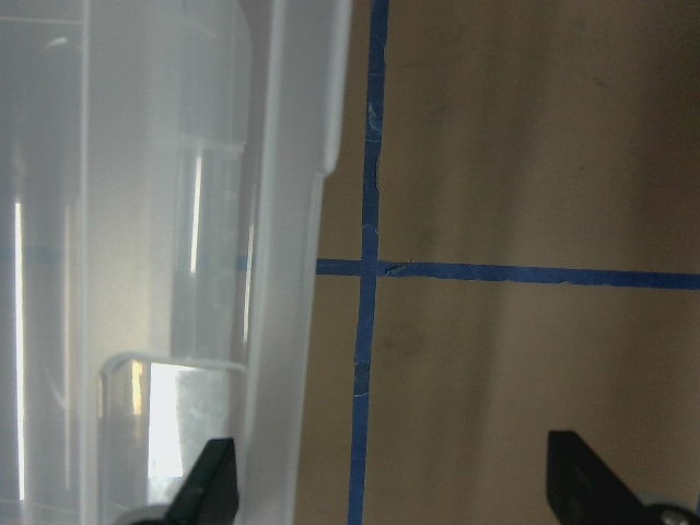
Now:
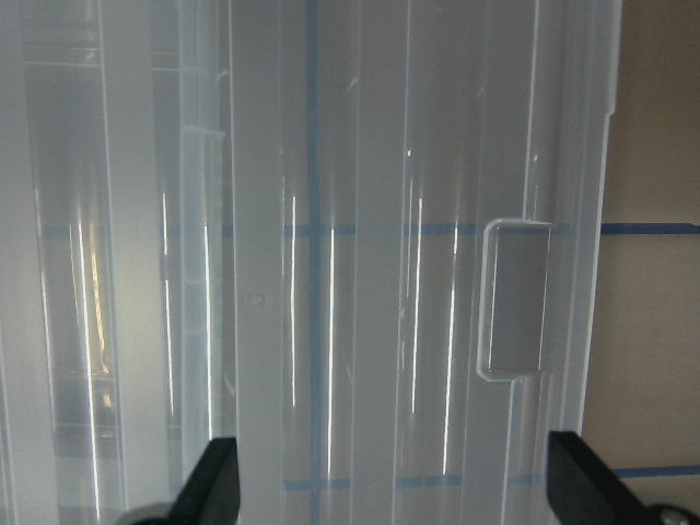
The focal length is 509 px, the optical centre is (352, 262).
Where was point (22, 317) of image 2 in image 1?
out of view
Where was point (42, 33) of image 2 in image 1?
out of view
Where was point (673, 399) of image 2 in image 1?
out of view
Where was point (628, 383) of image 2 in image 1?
out of view
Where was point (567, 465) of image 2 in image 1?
on the gripper
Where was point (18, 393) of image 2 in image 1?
out of view
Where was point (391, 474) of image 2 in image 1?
out of view
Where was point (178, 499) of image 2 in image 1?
on the gripper
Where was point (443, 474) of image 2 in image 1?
out of view
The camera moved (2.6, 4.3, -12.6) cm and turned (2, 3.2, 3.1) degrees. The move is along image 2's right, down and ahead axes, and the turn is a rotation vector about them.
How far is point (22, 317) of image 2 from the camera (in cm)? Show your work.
In image 1: out of view, so can't triangulate
Estimated depth ≈ 43.8 cm
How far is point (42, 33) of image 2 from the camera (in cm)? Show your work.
In image 1: out of view, so can't triangulate
Estimated depth ≈ 40.3 cm
